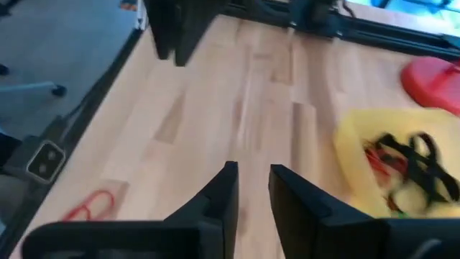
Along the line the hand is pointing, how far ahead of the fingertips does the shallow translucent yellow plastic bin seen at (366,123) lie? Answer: 25.1 centimeters.
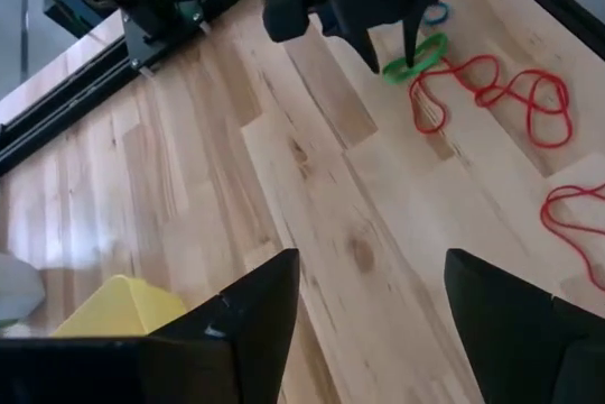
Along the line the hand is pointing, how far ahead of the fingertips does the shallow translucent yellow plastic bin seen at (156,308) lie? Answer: 16.9 centimeters.
